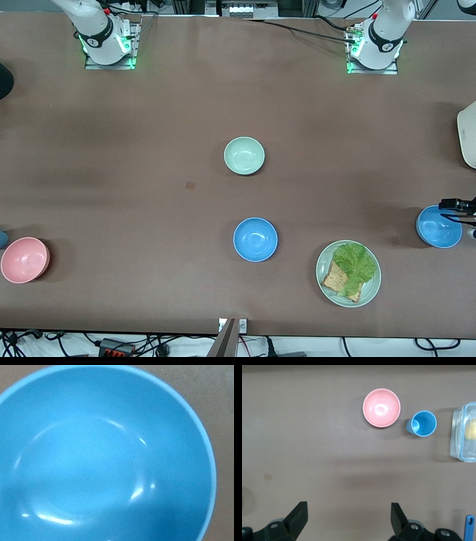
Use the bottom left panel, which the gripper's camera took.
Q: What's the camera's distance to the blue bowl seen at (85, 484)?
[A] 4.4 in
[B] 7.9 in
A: [B]
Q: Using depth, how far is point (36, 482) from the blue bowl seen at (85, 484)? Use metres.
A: 0.031 m
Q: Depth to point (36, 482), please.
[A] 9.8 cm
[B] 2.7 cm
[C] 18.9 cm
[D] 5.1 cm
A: [C]
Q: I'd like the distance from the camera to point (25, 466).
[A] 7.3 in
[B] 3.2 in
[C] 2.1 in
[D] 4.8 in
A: [A]
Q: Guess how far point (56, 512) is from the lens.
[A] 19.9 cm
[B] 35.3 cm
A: [A]
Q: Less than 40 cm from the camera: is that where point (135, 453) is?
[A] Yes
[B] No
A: [A]
